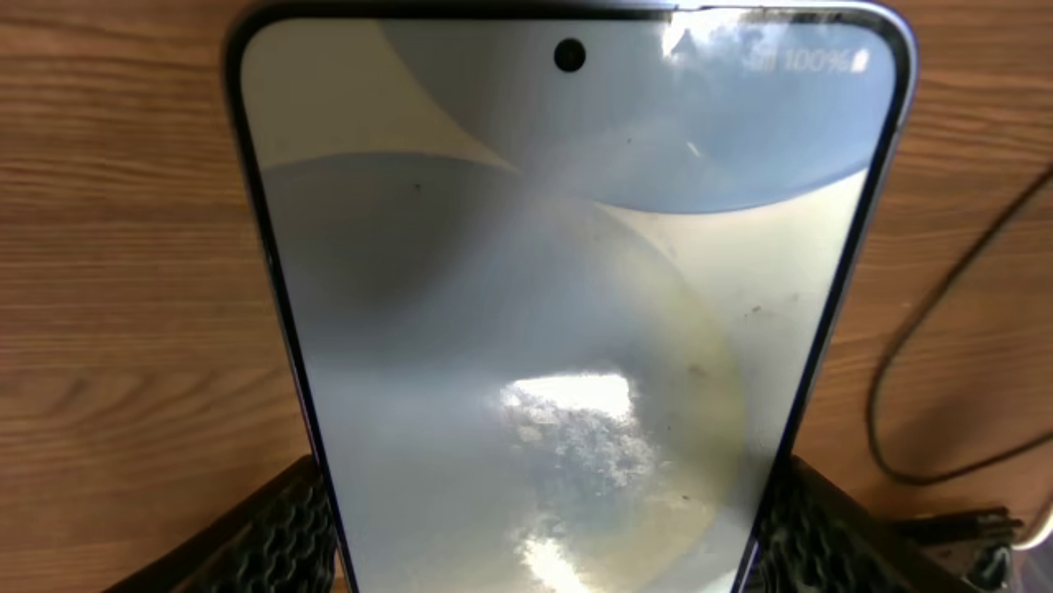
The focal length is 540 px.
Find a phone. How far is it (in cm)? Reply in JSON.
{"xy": [565, 183], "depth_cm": 6.5}
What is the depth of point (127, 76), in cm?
21.2
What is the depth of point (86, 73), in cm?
21.0
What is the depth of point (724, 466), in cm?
8.6
